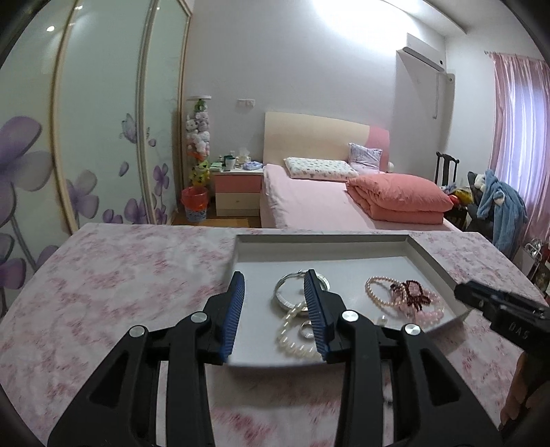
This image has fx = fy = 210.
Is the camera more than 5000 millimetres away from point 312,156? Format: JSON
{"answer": false}
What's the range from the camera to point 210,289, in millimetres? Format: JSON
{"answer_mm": 260}
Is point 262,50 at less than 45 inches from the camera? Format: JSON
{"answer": false}
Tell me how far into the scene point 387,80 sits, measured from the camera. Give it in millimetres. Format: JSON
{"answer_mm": 1884}
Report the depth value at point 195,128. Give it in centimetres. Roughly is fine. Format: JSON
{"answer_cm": 179}
